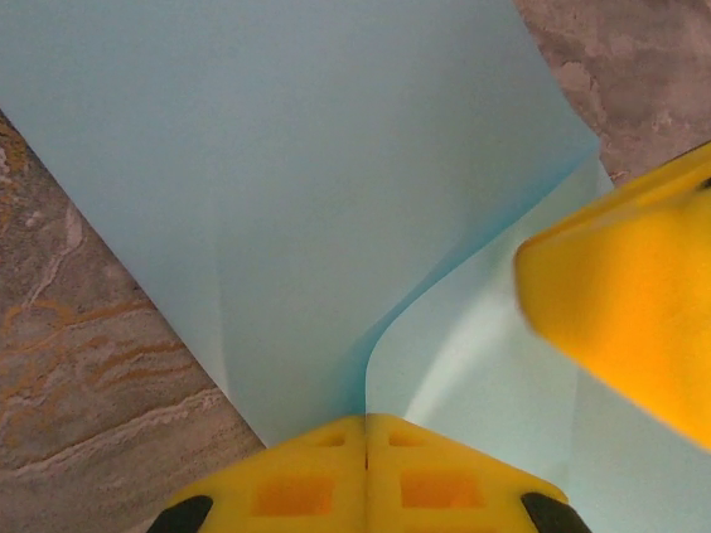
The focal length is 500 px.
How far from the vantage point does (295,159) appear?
92 mm

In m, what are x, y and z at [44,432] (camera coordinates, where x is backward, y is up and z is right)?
(-0.078, -0.026, -0.049)

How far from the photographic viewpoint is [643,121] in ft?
0.401

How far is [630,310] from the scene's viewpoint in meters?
0.069

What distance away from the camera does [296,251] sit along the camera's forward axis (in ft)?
0.301

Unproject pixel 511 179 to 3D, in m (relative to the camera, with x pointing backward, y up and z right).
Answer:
(-0.108, 0.019, 0.034)

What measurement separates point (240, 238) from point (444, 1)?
6.6 centimetres

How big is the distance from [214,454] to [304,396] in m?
0.018

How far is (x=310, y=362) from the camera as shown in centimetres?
9.2

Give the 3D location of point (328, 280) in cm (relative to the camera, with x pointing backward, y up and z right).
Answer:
(-9.4, -0.3, -0.5)

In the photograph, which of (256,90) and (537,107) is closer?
(256,90)

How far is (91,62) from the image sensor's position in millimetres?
80

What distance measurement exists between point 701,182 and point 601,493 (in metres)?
0.085

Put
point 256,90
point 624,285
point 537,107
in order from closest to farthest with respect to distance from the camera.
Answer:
point 624,285 → point 256,90 → point 537,107

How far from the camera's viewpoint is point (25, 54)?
7.7 cm

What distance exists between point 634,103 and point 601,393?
0.071 metres

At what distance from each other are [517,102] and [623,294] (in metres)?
0.057

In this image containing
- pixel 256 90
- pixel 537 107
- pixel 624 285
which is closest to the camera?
pixel 624 285

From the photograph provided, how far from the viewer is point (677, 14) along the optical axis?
4.99 inches

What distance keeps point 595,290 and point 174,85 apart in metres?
0.077

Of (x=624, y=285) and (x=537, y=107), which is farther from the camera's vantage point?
(x=537, y=107)

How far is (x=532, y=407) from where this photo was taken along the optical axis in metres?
0.109

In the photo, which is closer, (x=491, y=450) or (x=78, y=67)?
(x=78, y=67)
